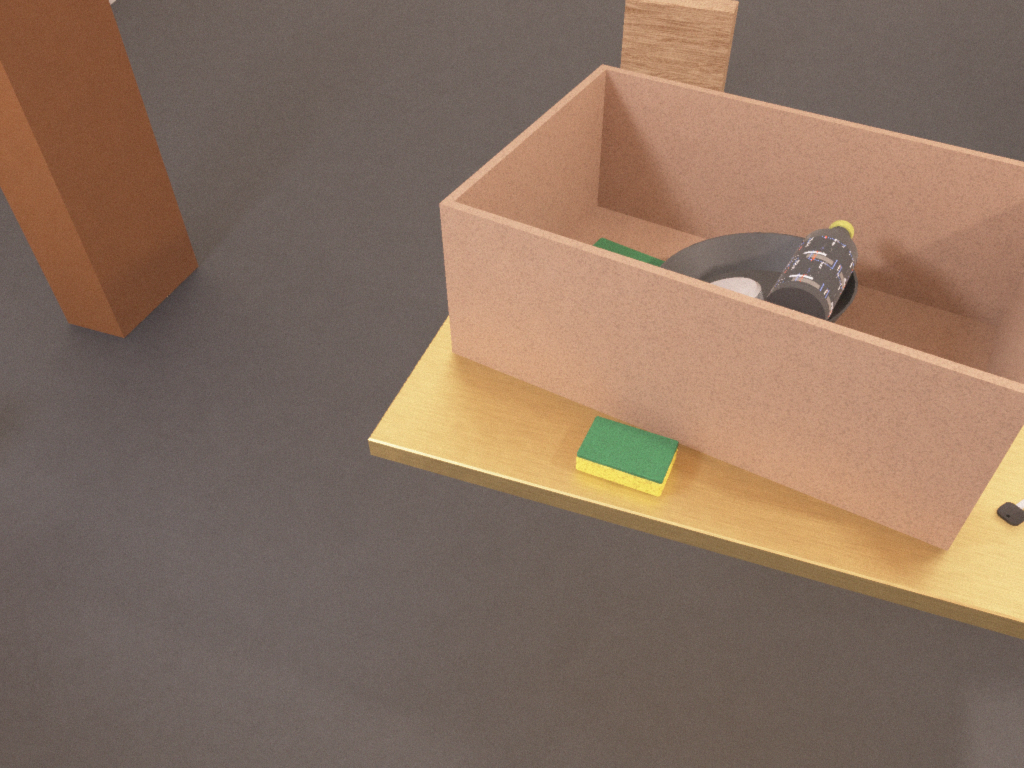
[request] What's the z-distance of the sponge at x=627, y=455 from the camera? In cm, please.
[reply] Roughly 91.7 centimetres from the viewpoint.
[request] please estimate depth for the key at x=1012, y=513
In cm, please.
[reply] Roughly 88.5 centimetres from the viewpoint.
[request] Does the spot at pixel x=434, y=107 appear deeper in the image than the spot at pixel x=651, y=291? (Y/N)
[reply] Y.
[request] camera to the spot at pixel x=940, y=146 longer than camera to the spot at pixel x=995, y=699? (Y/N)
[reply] N.
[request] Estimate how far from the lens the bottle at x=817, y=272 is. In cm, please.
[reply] Somewhere near 90.7 centimetres.
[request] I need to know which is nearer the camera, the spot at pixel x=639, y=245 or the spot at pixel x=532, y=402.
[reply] The spot at pixel x=532, y=402 is the nearer one.
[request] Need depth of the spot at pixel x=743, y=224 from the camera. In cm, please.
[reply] Roughly 119.6 centimetres from the viewpoint.
